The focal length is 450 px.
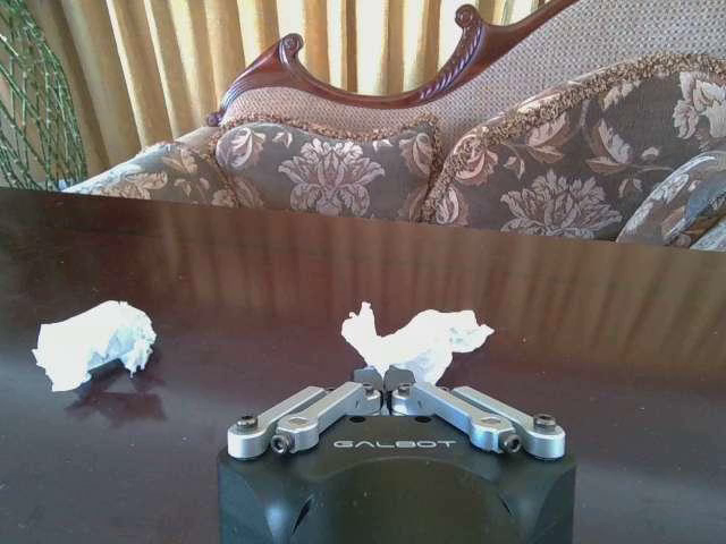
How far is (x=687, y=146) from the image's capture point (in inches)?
42.18

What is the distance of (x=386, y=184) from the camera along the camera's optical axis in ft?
4.33

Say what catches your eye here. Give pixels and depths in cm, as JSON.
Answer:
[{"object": "loose scrap", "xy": [94, 343], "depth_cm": 22.6}]

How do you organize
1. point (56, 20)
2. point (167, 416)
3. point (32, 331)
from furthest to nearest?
point (56, 20)
point (32, 331)
point (167, 416)

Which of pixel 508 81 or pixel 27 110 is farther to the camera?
pixel 27 110

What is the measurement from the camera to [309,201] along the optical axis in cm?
136.5

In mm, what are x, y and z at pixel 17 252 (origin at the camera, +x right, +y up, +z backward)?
(-280, 18, -360)

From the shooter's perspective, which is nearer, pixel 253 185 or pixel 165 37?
pixel 253 185

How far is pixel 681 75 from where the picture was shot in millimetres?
1050

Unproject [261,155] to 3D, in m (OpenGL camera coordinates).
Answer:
(-0.295, 0.358, -1.344)

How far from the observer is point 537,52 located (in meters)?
1.29

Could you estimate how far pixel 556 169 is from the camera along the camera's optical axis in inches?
46.10

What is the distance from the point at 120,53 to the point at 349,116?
4.581ft

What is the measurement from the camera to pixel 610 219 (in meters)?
1.17

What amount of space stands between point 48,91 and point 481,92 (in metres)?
1.57

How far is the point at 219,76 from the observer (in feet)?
6.99

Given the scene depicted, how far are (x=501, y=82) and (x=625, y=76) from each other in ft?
1.16

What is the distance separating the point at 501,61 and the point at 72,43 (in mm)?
2065
